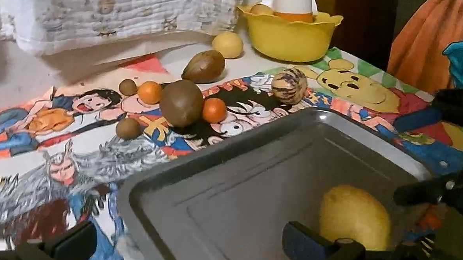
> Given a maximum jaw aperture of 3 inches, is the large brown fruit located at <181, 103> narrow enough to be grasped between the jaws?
yes
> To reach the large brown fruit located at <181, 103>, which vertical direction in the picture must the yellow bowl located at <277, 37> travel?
down
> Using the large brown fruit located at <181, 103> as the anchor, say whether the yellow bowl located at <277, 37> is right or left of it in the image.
right
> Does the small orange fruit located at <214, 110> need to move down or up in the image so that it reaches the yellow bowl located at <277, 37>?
up
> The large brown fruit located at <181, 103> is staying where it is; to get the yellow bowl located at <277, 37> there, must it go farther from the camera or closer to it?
closer
